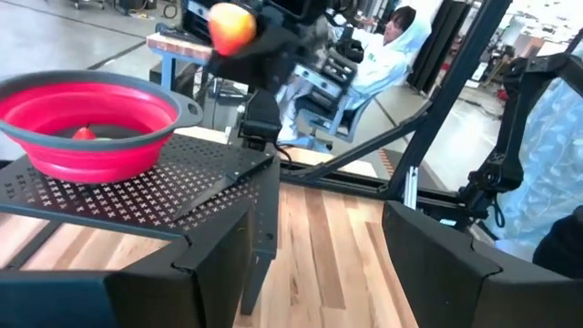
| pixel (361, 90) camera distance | 197.3 centimeters |
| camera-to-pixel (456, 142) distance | 394.5 centimeters |
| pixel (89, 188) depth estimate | 33.7 centimeters |
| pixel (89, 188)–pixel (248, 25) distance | 26.7 centimeters |
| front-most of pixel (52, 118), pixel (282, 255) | pixel (52, 118) |
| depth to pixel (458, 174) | 314.1 centimeters |
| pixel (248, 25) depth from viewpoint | 21.8 centimeters |
